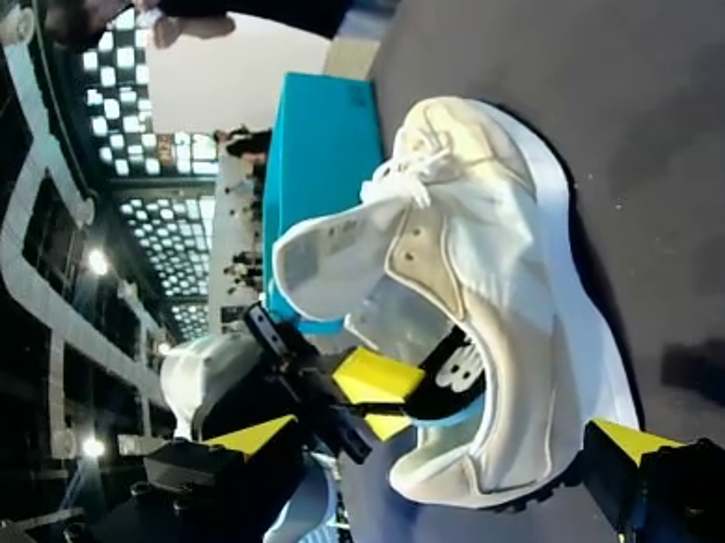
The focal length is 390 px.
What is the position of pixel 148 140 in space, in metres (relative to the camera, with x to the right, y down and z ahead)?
(-3.827, -2.213, 5.841)

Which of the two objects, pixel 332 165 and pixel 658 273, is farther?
pixel 332 165

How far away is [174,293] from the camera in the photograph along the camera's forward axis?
754.5 centimetres

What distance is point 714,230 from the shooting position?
0.118m

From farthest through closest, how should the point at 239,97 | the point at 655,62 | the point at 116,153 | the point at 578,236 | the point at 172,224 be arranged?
the point at 172,224 > the point at 116,153 > the point at 239,97 > the point at 578,236 > the point at 655,62

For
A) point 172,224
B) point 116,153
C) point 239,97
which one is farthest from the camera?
point 172,224

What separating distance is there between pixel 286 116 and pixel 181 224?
287.15 inches

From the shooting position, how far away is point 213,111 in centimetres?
541.8

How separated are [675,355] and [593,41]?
18.7 centimetres

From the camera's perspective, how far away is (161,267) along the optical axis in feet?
24.149

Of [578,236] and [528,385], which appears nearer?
[528,385]

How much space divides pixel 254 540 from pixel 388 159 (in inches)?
18.69

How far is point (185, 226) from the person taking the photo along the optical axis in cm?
697.6

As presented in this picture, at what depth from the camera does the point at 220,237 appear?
6.659 metres

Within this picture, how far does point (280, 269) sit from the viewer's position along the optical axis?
19.9 centimetres

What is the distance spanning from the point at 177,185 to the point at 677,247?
24.829ft

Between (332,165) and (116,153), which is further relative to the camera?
(116,153)

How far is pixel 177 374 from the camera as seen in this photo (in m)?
0.357

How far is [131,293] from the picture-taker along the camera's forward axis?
6891mm

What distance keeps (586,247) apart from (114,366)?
7932mm

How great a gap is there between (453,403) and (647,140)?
165mm

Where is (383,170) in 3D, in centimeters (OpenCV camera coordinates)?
(1.2, -6.7, 25.4)

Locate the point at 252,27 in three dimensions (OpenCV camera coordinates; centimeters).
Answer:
(-160.4, -315.0, 431.0)
